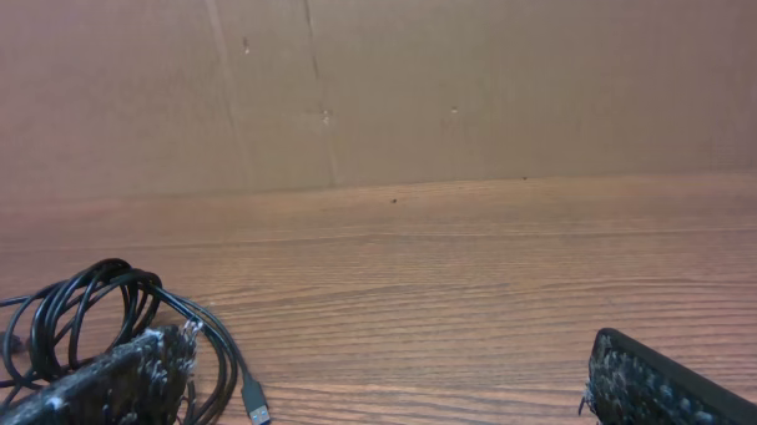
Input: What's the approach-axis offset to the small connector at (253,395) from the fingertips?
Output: 14.0 cm.
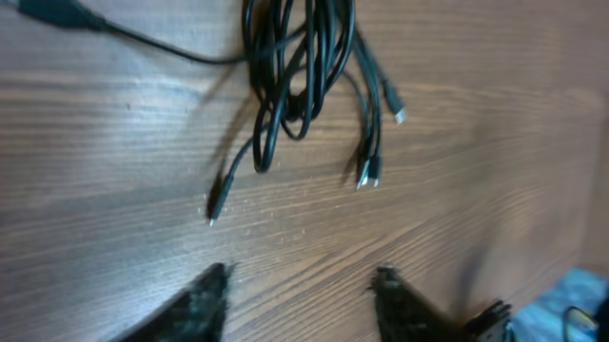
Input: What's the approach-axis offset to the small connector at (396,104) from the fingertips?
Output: 24.4 cm.
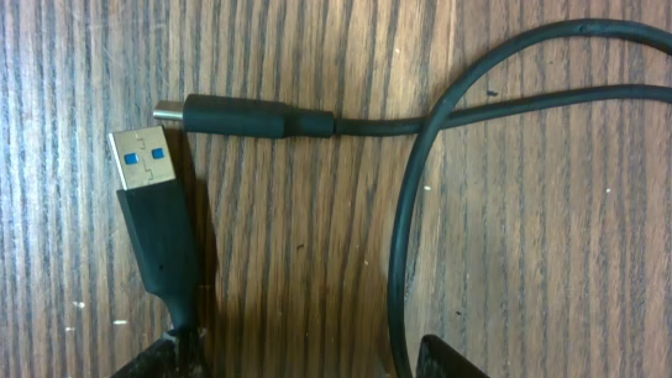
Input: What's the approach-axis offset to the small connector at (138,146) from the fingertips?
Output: 1.8 cm.
